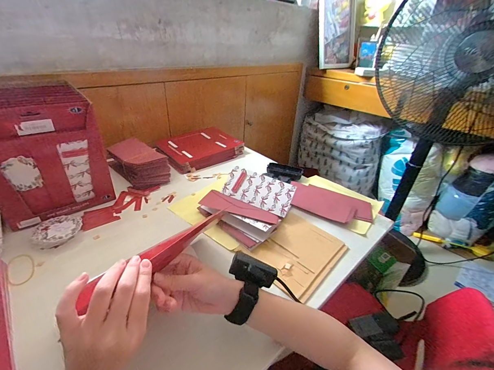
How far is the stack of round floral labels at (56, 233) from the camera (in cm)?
49.1
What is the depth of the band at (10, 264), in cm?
43.0
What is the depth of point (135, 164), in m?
0.680
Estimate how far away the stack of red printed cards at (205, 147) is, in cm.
87.5
